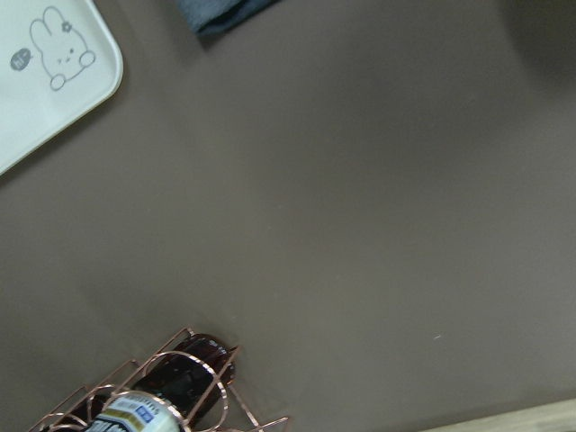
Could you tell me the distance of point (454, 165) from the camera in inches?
12.98

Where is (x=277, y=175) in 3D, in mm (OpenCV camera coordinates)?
(-10, -35, 368)

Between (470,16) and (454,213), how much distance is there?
0.485ft

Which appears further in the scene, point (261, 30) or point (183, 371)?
point (183, 371)

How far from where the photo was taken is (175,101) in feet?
1.23

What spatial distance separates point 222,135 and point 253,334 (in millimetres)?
198

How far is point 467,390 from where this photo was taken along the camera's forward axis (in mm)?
378

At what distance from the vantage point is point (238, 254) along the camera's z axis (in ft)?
1.31

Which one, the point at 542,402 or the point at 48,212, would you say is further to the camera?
the point at 48,212

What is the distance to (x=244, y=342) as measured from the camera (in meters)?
0.42

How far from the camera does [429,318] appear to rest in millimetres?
368

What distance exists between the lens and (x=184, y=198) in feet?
1.30

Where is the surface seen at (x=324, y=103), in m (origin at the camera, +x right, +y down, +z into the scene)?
(0.029, -0.092, 0.342)

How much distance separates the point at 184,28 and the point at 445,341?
13.99 inches

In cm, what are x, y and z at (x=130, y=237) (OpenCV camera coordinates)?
(-16.1, 2.3, 42.4)

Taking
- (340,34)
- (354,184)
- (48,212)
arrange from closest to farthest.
(340,34)
(354,184)
(48,212)

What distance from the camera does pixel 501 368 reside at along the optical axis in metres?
0.36

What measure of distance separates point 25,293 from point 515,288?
512 millimetres

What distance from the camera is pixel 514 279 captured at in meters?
0.34

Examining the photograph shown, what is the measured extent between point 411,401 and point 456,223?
0.590 feet

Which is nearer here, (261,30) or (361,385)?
(261,30)

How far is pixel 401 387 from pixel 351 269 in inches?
4.97

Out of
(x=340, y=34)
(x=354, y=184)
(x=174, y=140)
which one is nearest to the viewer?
(x=340, y=34)
